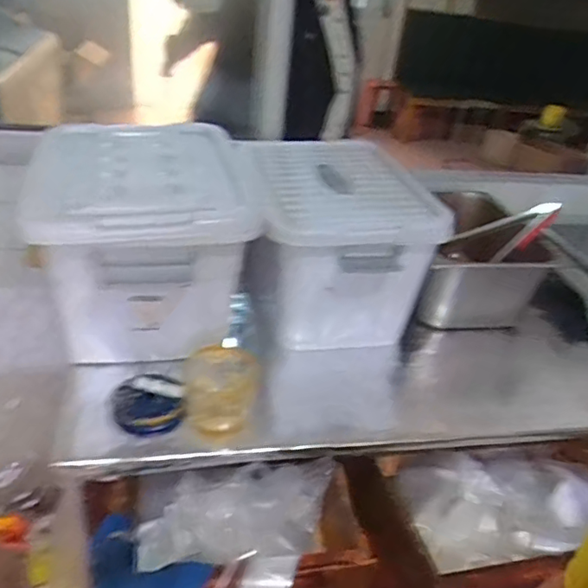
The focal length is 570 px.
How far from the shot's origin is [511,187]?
1472 millimetres

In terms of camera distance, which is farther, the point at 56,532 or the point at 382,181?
the point at 382,181

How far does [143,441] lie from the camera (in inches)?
29.36

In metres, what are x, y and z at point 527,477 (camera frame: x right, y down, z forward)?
(0.384, 0.302, 0.932)

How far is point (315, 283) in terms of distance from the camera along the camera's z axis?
84.9cm

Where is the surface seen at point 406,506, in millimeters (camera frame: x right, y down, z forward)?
(168, 316, 844)

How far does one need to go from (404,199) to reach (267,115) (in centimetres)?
35.2

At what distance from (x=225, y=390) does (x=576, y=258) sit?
0.818 metres

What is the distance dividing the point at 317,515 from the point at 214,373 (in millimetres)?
257

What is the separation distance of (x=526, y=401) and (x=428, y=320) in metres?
0.246

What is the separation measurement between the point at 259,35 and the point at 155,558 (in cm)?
87.4

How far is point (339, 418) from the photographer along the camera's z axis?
2.697ft

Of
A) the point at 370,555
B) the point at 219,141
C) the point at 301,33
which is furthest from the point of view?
the point at 301,33

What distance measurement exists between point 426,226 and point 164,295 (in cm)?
40.9

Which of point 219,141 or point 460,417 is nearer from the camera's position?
point 460,417

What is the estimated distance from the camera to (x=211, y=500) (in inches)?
29.53

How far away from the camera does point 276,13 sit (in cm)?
97.1

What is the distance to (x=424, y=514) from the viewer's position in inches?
32.77

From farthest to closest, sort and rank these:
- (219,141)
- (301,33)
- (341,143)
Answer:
(301,33)
(341,143)
(219,141)

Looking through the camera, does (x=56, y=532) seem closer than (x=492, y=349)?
Yes

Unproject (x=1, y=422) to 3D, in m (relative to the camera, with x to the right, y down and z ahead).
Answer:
(-0.593, 0.260, 1.150)

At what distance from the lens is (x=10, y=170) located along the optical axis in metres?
1.071

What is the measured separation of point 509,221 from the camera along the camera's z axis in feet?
3.873
